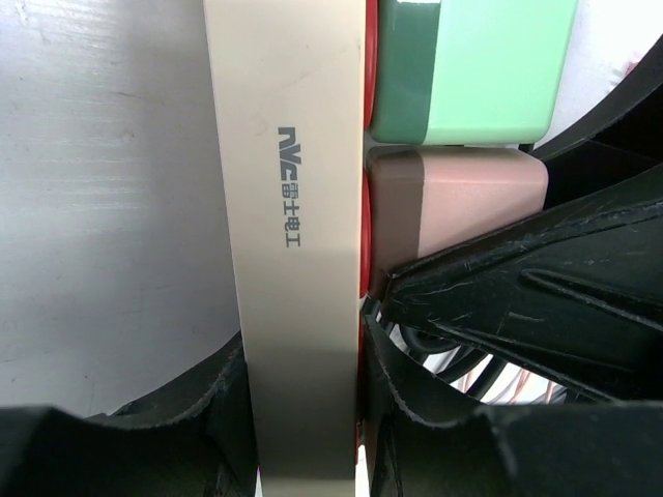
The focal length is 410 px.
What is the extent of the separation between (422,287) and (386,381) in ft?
0.098

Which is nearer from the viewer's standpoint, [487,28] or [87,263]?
[487,28]

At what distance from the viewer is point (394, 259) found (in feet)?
0.361

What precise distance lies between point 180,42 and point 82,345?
8.9 cm

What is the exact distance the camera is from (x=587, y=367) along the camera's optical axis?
108 mm

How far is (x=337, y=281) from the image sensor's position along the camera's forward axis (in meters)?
0.090

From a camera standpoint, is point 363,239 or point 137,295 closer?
point 363,239

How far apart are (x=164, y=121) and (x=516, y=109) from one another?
0.297ft

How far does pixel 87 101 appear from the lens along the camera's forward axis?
96 mm

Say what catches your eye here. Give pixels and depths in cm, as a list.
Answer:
- green plug [468, 67]: 9.1 cm

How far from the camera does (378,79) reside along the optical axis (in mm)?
91

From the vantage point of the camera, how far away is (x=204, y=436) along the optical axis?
0.211ft

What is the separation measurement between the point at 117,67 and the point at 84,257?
50 mm

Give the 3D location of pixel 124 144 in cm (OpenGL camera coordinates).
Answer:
(-5.6, 2.8, -10.4)

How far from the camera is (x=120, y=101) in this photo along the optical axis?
100mm

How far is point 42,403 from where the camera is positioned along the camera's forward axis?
0.115 metres

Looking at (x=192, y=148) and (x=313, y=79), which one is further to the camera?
(x=192, y=148)

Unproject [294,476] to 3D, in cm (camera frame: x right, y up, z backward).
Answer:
(-1.2, -6.4, -11.3)
